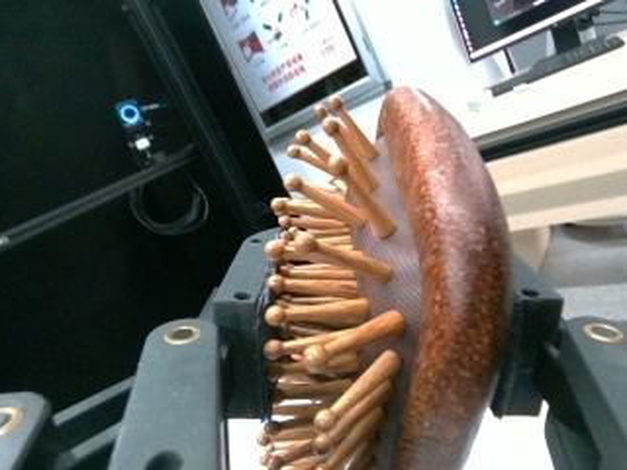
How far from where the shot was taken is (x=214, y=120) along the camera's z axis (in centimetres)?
154.7

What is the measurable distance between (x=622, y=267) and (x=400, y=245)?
177.2cm

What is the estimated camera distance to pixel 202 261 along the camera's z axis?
5.274ft

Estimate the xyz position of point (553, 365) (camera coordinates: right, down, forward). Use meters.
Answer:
(0.044, 0.024, 0.077)

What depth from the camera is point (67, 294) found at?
1.289 metres

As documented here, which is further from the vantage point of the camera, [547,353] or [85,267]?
[85,267]

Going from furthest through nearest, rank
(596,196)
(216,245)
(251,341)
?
(216,245)
(596,196)
(251,341)

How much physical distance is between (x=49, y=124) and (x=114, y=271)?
0.481 m

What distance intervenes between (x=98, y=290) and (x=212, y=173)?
0.549 m

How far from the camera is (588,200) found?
4.048 ft

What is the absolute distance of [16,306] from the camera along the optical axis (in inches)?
46.90

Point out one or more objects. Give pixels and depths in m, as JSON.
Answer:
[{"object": "brush", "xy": [449, 267], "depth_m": 0.065}]

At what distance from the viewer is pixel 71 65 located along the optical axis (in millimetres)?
1341

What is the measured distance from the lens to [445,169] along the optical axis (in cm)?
7.2

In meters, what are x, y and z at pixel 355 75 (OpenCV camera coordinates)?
(0.143, -0.534, 1.415)

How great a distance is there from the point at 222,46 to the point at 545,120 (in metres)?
1.174

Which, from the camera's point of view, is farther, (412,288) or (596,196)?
(596,196)

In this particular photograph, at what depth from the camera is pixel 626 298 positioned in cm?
134.8
